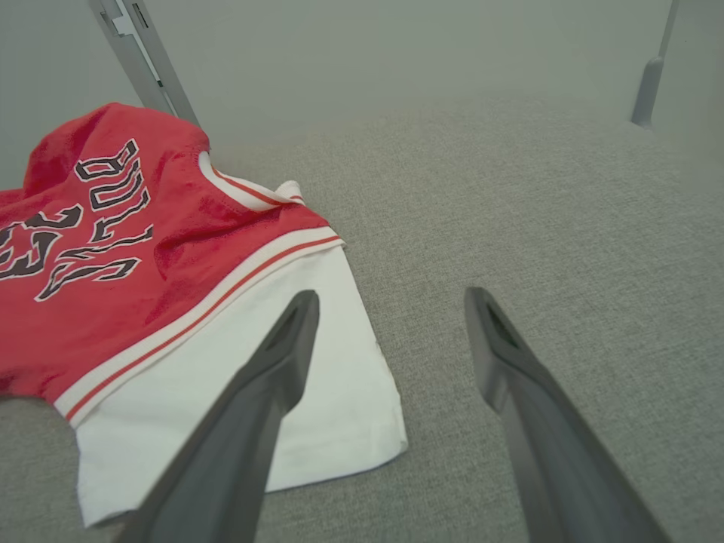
Need depth of the point at (420, 194) from the camera. [mm] Roughly is fine.
264
What is the depth value of the white sleeve located at (319, 392) (mm)? Roughly is fine.
167
What's the distance between the point at (310, 519) and the white sleeve located at (319, 392) (mm)? Roughly is fine.
48
If I'm looking through this camera, how far away is the point at (219, 195) (mm)? Roughly is fine.
231
Depth of the point at (547, 168) minus depth of the point at (310, 519) (mm)? Roughly is fine.
131
Checking: how far is the point at (207, 233) from my camera right now (mm)? Roughly is fine.
229
Estimate the camera's range to the point at (259, 131). [mm] Roughly is fine.
736
Estimate the camera's range to the point at (276, 357). [mm] Roughly is fine.
84
